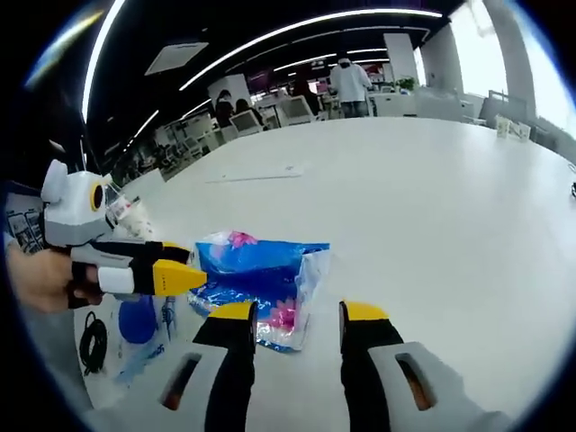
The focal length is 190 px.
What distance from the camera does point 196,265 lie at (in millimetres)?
174

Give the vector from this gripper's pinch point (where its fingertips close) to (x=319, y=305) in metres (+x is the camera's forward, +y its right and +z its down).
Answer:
(0.016, 0.008, 0.016)

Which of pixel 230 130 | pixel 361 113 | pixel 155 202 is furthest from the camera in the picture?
pixel 230 130

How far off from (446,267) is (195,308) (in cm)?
25.2

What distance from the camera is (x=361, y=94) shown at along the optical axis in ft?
6.728

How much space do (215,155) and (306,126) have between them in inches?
17.79

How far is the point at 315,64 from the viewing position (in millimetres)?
2432

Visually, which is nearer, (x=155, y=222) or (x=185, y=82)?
(x=155, y=222)

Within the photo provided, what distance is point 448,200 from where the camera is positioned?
0.639ft

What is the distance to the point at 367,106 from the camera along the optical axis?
2.279 meters

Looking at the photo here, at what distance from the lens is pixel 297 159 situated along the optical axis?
43.3 centimetres

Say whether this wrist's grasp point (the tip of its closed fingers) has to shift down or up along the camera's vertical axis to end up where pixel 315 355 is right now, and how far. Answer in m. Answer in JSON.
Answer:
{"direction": "down", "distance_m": 0.043}

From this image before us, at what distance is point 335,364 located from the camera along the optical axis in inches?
3.95

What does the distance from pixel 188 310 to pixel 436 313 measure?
0.235m

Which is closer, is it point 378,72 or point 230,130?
point 230,130

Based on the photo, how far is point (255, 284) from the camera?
157 millimetres

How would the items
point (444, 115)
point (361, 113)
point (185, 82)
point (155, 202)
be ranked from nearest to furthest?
point (155, 202) → point (444, 115) → point (361, 113) → point (185, 82)

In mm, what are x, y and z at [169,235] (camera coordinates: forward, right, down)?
(306, -244, 33)

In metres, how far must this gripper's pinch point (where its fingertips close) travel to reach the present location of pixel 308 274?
0.016

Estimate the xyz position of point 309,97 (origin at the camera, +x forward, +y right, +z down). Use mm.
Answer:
(2154, 167, -1607)

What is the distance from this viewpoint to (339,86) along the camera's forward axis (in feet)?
6.794

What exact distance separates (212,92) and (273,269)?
248.06 inches

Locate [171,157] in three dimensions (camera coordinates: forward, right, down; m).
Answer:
(4.566, -3.741, -1.808)

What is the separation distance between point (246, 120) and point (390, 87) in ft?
12.362

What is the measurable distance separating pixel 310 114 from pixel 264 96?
1540 mm

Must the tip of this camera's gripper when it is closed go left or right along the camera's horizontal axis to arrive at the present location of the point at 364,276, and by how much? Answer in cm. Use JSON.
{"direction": "right", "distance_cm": 4.8}
